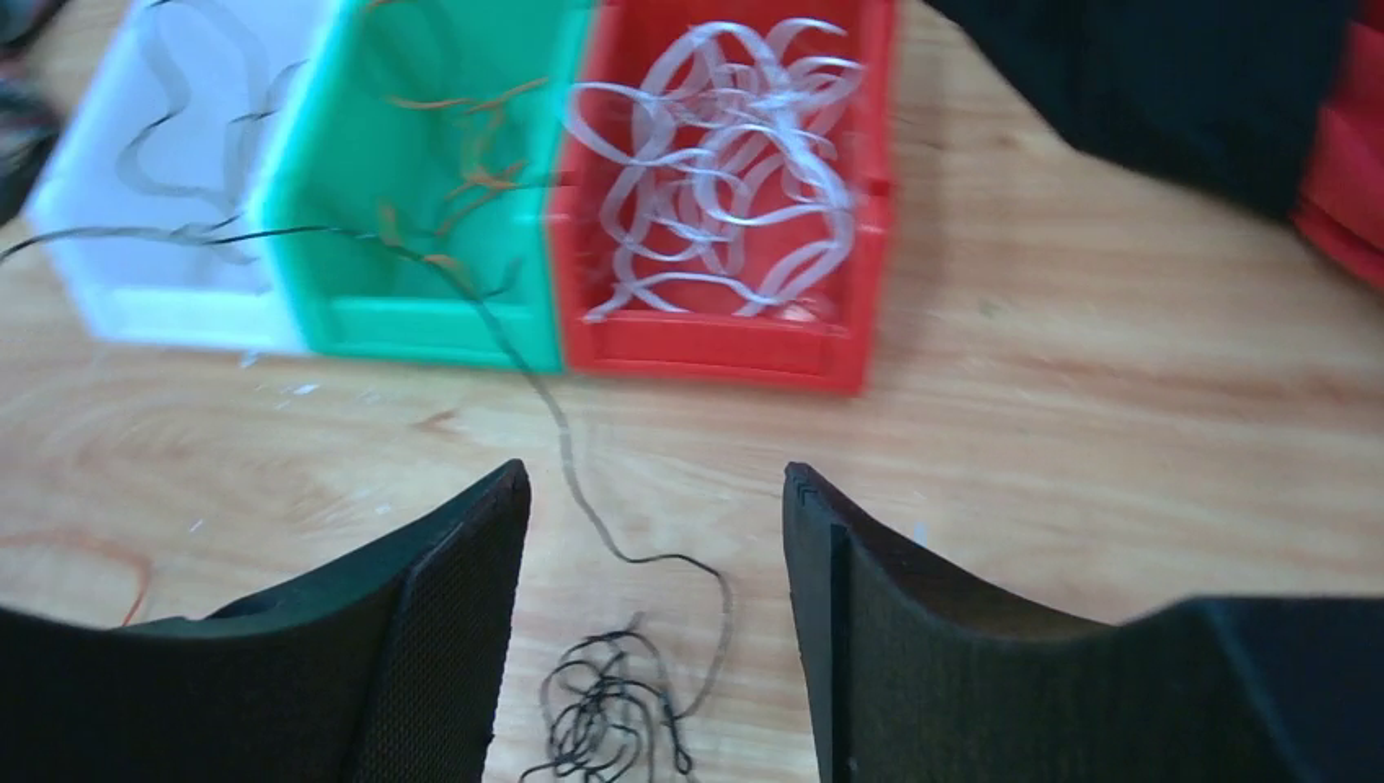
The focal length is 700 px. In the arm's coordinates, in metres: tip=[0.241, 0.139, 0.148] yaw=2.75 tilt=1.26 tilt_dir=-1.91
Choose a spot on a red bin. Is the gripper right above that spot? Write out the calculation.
Red bin: at (720, 349)
Going straight down, the gripper lands at: (726, 568)
Error right in the image ≈ 0.003 m
Error up in the image ≈ 0.076 m
Image right, in the arm's axes = (cos(yaw), sin(yaw)) = (cos(2.75), sin(2.75)) = (-0.924, 0.382)
Image up, in the arm's axes = (-sin(yaw), cos(yaw)) = (-0.382, -0.924)
Move = error right × image right + error up × image up = 0.003 × (-0.924, 0.382) + 0.076 × (-0.382, -0.924) = (-0.032, -0.069) m
Target = tip + move = (0.241, 0.139) + (-0.032, -0.069) = (0.209, 0.070) m
Length of the move = √((-0.032)² + (-0.069)²) = 0.076 m
Lined up (within 0.02 m)? 0.076 ≥ 0.02, so no
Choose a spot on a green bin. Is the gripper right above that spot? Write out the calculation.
Green bin: at (426, 327)
Going straight down, the gripper lands at: (726, 568)
Error right in the image ≈ -0.118 m
Error up in the image ≈ 0.093 m
Image right, in the arm's axes = (cos(yaw), sin(yaw)) = (cos(2.75), sin(2.75)) = (-0.924, 0.382)
Image up, in the arm's axes = (-sin(yaw), cos(yaw)) = (-0.382, -0.924)
Move = error right × image right + error up × image up = -0.118 × (-0.924, 0.382) + 0.093 × (-0.382, -0.924) = (0.074, -0.131) m
Target = tip + move = (0.241, 0.139) + (0.074, -0.131) = (0.315, 0.008) m
Length of the move = √(0.074² + (-0.131)²) = 0.150 m
Lined up (within 0.02 m)? 0.150 ≥ 0.02, so no
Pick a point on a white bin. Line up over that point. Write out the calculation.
White bin: at (164, 310)
Going straight down, the gripper lands at: (726, 568)
Error right in the image ≈ -0.253 m
Error up in the image ≈ 0.112 m
Image right, in the arm's axes = (cos(yaw), sin(yaw)) = (cos(2.75), sin(2.75)) = (-0.924, 0.382)
Image up, in the arm's axes = (-sin(yaw), cos(yaw)) = (-0.382, -0.924)
Move = error right × image right + error up × image up = -0.253 × (-0.924, 0.382) + 0.112 × (-0.382, -0.924) = (0.191, -0.200) m
Target = tip + move = (0.241, 0.139) + (0.191, -0.200) = (0.432, -0.061) m
Length of the move = √(0.191² + (-0.200)²) = 0.277 m
Lined up before the move (within 0.02 m)? 0.277 ≥ 0.02, so no
